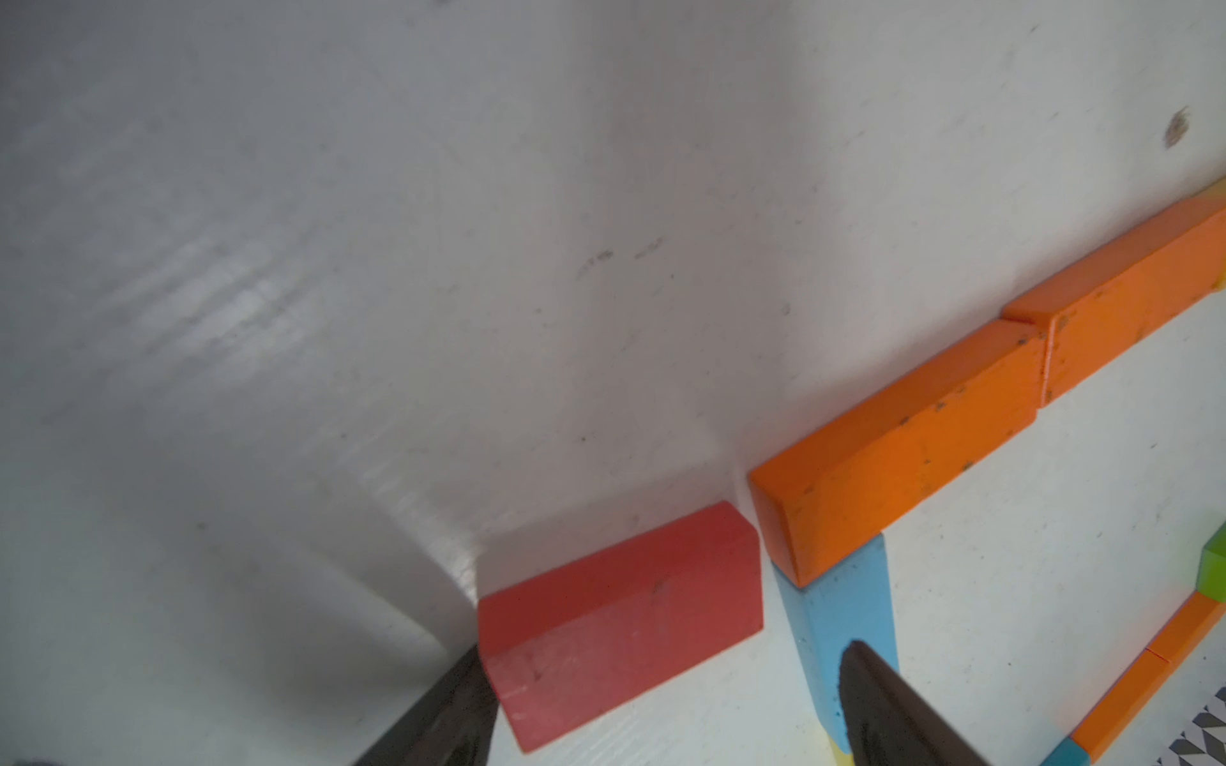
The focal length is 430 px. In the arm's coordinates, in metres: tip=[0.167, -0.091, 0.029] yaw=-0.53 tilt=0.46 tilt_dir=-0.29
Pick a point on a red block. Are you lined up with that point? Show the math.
Red block: at (594, 631)
Where the gripper would land: (650, 652)
Offset right in the image ≈ -0.012 m
Offset up in the image ≈ 0.011 m
Image right, in the arm's axes = (cos(yaw), sin(yaw)) = (cos(-0.53), sin(-0.53)) = (0.863, -0.506)
Image up, in the arm's axes = (-sin(yaw), cos(yaw)) = (0.506, 0.863)
Move = offset right × image right + offset up × image up = -0.012 × (0.863, -0.506) + 0.011 × (0.506, 0.863) = (-0.005, 0.016) m
Target = tip + move = (0.167, -0.091) + (-0.005, 0.016) = (0.162, -0.075) m
Distance to move = √((-0.005)² + 0.016²) = 0.017 m
Lined up (within 0.02 m)? 0.017 < 0.02, so yes
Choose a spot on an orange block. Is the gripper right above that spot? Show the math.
Orange block: at (832, 490)
Where the gripper would land: (650, 652)
Offset right in the image ≈ 0.047 m
Offset up in the image ≈ 0.028 m
Image right, in the arm's axes = (cos(yaw), sin(yaw)) = (cos(-0.53), sin(-0.53)) = (0.863, -0.506)
Image up, in the arm's axes = (-sin(yaw), cos(yaw)) = (0.506, 0.863)
Move = offset right × image right + offset up × image up = 0.047 × (0.863, -0.506) + 0.028 × (0.506, 0.863) = (0.055, 0.000) m
Target = tip + move = (0.167, -0.091) + (0.055, 0.000) = (0.222, -0.091) m
Distance to move = √(0.055² + 0.000²) = 0.055 m
Lined up (within 0.02 m)? 0.055 ≥ 0.02, so no
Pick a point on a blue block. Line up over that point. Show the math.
Blue block: at (840, 610)
Where the gripper would land: (650, 652)
Offset right in the image ≈ 0.058 m
Offset up in the image ≈ -0.011 m, after correcting for the viewing angle (in raw pixels, the point is above the landing spot)
Image right, in the arm's axes = (cos(yaw), sin(yaw)) = (cos(-0.53), sin(-0.53)) = (0.863, -0.506)
Image up, in the arm's axes = (-sin(yaw), cos(yaw)) = (0.506, 0.863)
Move = offset right × image right + offset up × image up = 0.058 × (0.863, -0.506) + (-0.011) × (0.506, 0.863) = (0.044, -0.039) m
Target = tip + move = (0.167, -0.091) + (0.044, -0.039) = (0.211, -0.130) m
Distance to move = √(0.044² + (-0.039)²) = 0.059 m
Already lined up (within 0.02 m)? 0.059 ≥ 0.02, so no
